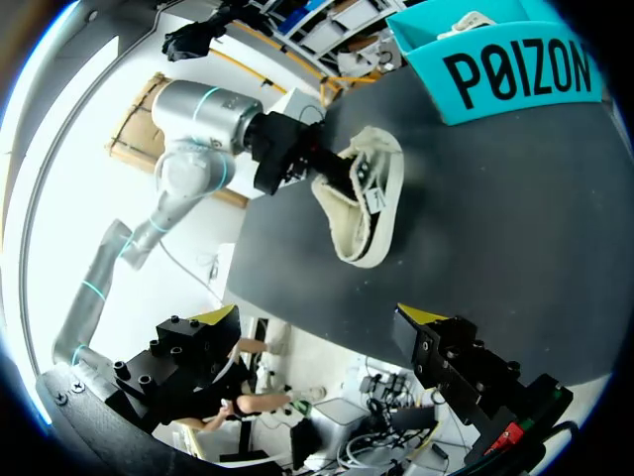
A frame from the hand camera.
camera to point column 431, row 304 distance pls
[A] 23.0 cm
[B] 48.1 cm
[C] 100.4 cm
[A]
Point column 290, row 361 closer than 94 cm to the lens?
[A] No
[B] Yes
[A]
How far is point column 277, row 120 from where the picture was taken?
[A] 25.7 cm
[B] 18.2 cm
[A]
